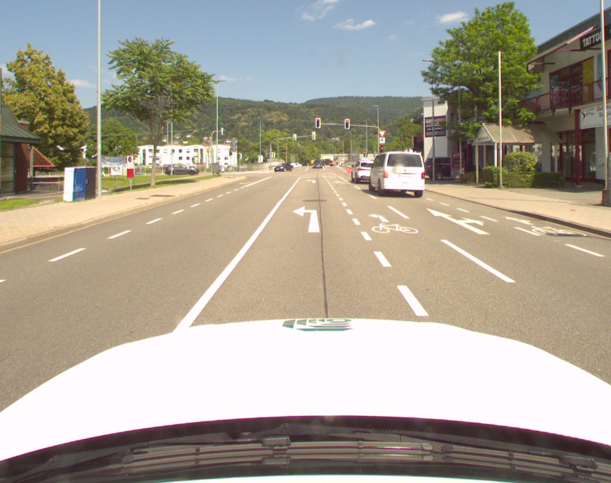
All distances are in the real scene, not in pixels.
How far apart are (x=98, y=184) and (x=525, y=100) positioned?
925 inches

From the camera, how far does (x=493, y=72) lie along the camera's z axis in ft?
74.2

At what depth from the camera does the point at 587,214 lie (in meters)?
11.4

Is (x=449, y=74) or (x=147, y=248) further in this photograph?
(x=449, y=74)

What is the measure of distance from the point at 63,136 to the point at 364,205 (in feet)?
121

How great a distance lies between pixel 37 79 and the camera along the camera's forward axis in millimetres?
36384

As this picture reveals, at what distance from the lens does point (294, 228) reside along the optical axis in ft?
31.3

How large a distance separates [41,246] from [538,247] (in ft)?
30.2

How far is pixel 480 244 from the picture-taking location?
25.6 feet

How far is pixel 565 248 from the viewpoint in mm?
7546

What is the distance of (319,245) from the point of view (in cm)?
776

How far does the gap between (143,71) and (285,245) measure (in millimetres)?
19856

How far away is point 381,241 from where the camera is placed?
7.94 metres

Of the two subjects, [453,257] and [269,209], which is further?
[269,209]

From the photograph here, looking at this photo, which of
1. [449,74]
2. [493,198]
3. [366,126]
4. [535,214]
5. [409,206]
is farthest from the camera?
[366,126]

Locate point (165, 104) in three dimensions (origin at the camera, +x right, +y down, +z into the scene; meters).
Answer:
(-8.23, -7.89, 23.91)

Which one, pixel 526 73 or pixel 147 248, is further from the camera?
pixel 526 73

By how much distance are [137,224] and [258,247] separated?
15.1ft

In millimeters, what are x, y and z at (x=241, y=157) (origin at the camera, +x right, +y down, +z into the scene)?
(-10392, -13628, 67794)

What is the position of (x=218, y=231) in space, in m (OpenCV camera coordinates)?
(-1.89, -0.25, 9.36)

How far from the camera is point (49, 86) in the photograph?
38722mm

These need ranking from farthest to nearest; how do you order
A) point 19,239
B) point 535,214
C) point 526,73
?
point 526,73 → point 535,214 → point 19,239

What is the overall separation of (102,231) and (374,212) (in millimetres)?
7132
